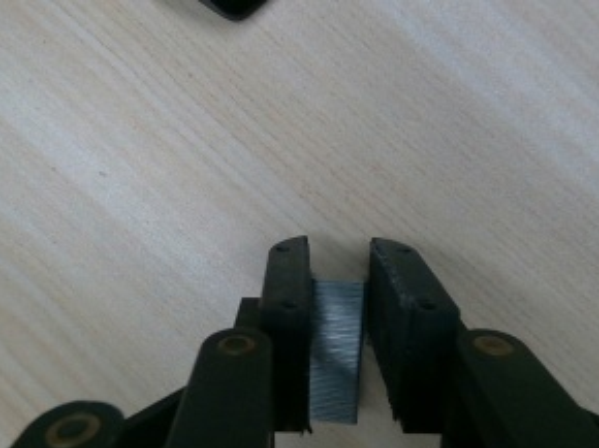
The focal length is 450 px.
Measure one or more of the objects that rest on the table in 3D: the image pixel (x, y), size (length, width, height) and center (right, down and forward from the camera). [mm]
- black plastic object: [412, 323]; [37, 17, 27]; [23, 23, 96] mm

